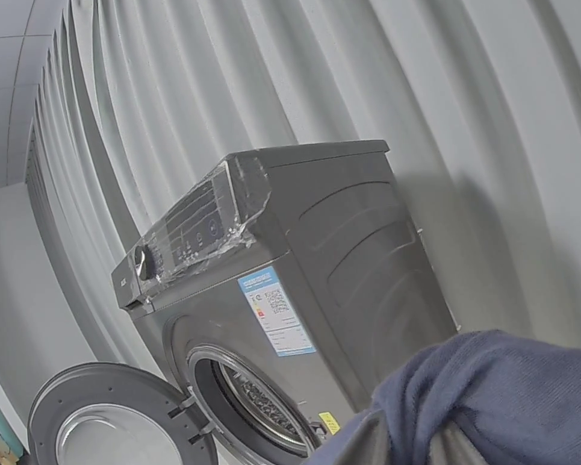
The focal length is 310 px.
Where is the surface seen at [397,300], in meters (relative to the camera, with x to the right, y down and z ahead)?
(0.168, 0.111, 0.480)

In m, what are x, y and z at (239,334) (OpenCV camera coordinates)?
(-0.076, 0.140, 0.442)

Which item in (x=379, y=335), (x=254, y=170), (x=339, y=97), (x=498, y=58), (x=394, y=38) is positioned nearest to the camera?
(x=254, y=170)

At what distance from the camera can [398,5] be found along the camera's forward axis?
2.191 feet

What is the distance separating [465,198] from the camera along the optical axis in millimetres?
730

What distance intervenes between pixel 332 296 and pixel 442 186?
0.556 meters

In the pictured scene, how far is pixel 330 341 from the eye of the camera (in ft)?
1.168

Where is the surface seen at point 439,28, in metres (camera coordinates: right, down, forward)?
(0.317, -0.499, 0.613)

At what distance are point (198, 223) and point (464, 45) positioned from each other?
71.3 centimetres

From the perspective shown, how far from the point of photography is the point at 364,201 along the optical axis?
507mm

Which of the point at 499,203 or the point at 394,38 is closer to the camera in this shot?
the point at 499,203

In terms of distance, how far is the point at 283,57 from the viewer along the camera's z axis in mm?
894

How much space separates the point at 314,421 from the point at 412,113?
2.460 ft

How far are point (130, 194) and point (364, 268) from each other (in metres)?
1.550

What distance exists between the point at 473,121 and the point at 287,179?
1.669ft

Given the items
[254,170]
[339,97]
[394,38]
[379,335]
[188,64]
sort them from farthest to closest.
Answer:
[188,64] > [339,97] > [394,38] > [379,335] > [254,170]

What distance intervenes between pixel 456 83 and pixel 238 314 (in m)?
0.663

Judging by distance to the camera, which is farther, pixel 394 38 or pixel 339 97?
pixel 339 97

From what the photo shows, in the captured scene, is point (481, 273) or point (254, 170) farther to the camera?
point (481, 273)

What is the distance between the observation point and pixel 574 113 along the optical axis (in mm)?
455

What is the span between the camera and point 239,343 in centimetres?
46.1

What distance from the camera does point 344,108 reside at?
0.896 meters

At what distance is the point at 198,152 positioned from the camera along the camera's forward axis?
129.0cm
